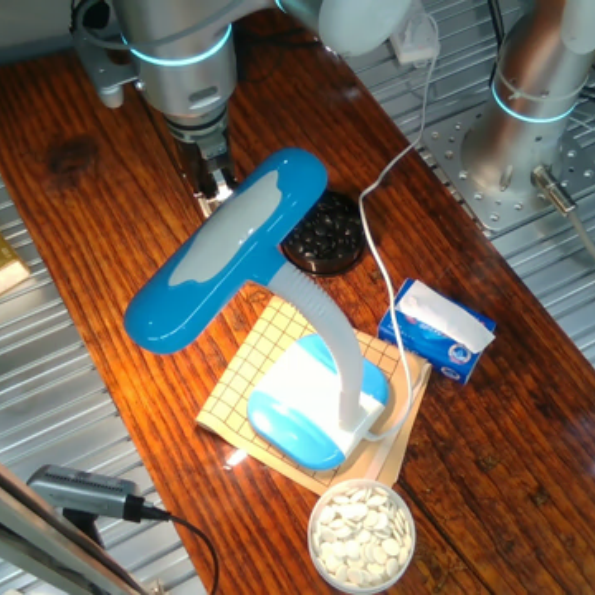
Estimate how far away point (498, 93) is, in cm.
108.7
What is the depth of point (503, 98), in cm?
107.7
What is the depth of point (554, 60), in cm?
97.4
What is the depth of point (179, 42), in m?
0.66
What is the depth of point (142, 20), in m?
0.64
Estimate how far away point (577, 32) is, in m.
0.92
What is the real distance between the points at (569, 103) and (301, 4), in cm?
54.9
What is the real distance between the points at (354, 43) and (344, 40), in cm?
1.2
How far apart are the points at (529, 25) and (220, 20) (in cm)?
46.9
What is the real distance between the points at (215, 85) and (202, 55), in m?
0.04
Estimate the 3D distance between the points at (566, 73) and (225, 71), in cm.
49.3
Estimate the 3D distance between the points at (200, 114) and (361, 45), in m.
0.18
